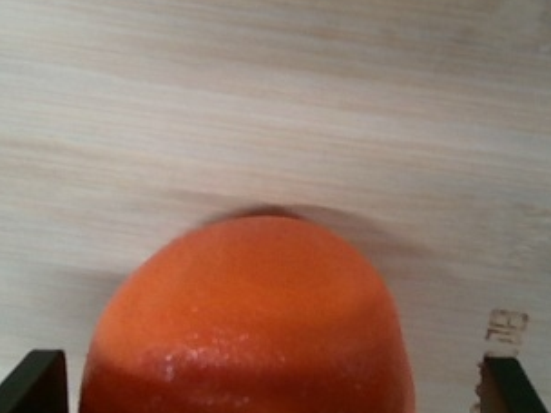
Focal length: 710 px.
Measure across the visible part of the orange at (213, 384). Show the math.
True size ≈ 6.9 cm
Opposite edges: (82, 384), (414, 384)
Apparent size = 414 - 82 = 332 px
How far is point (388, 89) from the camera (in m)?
0.168
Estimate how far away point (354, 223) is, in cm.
17.9
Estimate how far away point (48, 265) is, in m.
0.185
